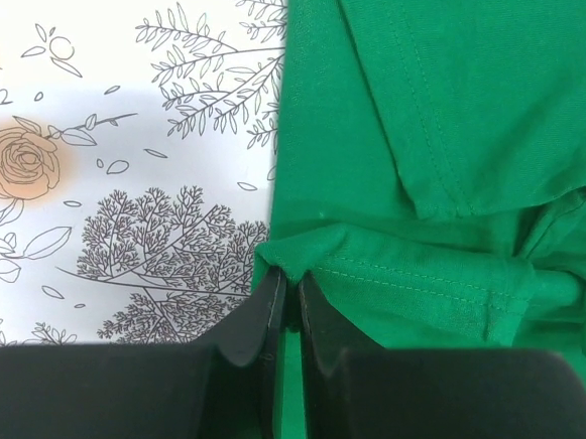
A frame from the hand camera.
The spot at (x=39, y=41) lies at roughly 13.6 cm from the camera.
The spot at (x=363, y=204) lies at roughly 16.4 cm from the camera.
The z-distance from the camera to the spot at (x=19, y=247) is 14.9 cm.
